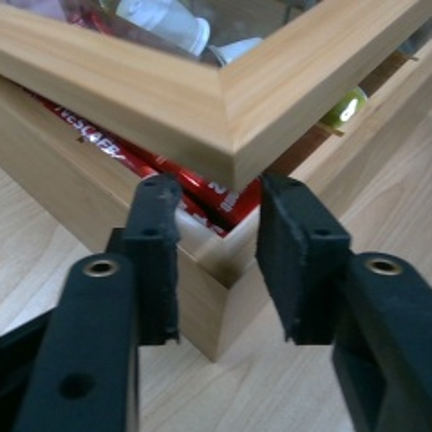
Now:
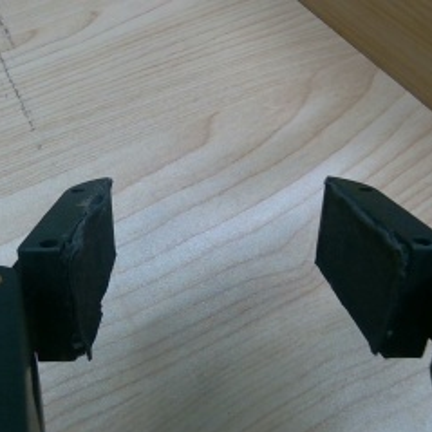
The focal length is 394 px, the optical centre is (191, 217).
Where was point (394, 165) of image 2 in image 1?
hidden
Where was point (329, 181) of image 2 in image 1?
on the gripper
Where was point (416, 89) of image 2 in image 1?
[84, 239]
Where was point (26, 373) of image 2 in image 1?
on the gripper
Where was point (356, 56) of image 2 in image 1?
[43, 214]
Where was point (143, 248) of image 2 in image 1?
out of view
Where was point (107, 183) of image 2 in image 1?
on the gripper
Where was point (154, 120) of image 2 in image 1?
out of view
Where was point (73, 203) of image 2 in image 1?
on the gripper
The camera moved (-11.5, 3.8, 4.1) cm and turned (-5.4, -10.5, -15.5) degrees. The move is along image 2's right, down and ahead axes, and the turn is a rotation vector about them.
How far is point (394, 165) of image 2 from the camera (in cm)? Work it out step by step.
In image 1: hidden, so can't triangulate
Estimated depth ≈ 15.4 cm
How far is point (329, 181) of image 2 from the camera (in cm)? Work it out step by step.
In image 1: it moves with the camera, so can't triangulate
Estimated depth ≈ 10.0 cm
